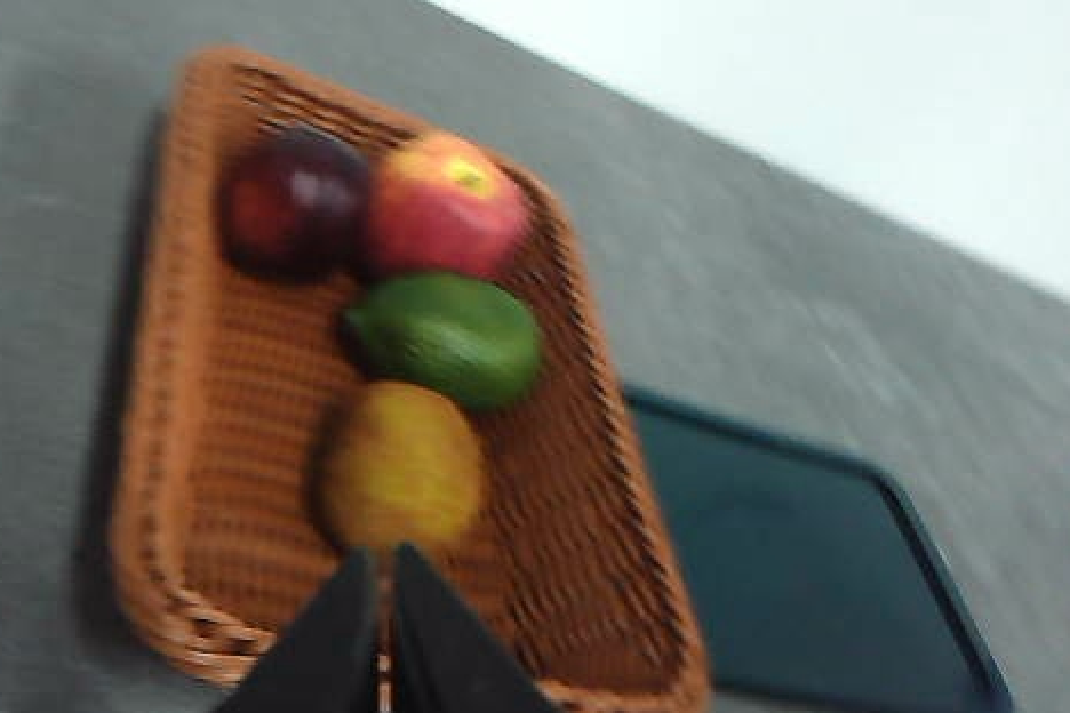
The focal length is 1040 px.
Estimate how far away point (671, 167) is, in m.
0.769
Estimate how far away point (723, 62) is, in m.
0.821
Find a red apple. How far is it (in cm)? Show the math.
Location: (442, 204)
Edges: (368, 199), (532, 210)
Size in pixels = √((532 − 368)² + (210 − 199)²) = 164 px
True size ≈ 7.1 cm
Depth = focal length × true size ÷ size in pixels = 1040 × 7.1 ÷ 164 = 45.0 cm
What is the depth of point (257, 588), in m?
0.336
